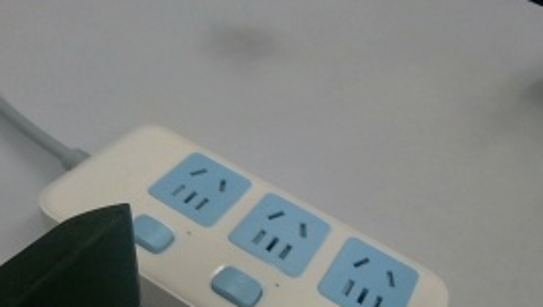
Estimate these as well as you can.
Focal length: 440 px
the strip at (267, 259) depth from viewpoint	0.176 metres
